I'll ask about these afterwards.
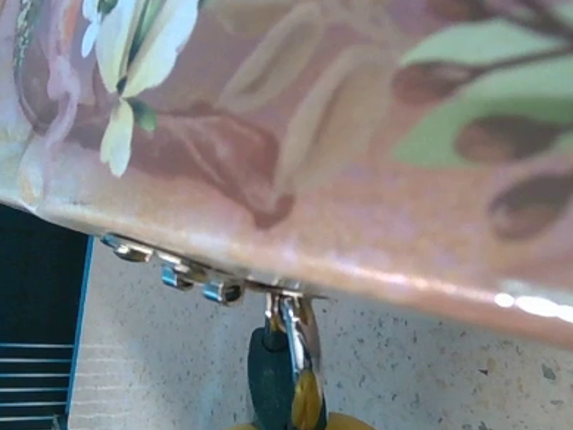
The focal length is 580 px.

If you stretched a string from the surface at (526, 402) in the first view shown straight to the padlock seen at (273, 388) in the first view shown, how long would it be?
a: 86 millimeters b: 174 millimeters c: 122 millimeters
a
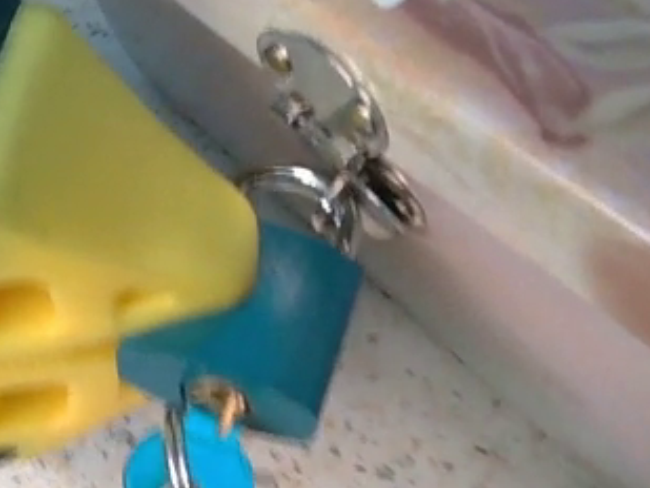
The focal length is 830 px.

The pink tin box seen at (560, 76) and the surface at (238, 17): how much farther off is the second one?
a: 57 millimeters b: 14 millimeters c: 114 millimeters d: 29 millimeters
d
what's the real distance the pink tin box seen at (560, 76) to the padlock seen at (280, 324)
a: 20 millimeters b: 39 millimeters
b
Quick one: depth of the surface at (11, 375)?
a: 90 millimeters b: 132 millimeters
a
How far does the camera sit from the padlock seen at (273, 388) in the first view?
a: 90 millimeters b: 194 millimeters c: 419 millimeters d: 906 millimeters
a
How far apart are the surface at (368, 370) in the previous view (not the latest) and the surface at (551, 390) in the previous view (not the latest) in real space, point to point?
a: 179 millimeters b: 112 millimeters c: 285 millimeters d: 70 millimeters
d
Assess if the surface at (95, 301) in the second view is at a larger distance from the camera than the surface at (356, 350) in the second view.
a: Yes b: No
b
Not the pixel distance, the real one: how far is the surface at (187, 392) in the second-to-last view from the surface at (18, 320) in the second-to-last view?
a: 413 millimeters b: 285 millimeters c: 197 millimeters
a
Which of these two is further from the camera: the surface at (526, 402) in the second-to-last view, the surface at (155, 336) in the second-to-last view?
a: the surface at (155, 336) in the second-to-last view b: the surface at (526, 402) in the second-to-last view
a
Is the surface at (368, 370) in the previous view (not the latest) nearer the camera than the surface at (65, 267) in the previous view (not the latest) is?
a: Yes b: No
a
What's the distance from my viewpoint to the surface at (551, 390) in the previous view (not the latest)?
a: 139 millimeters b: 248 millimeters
a
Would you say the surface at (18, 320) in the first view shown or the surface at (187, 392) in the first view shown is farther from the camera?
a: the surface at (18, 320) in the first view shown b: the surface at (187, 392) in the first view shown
a
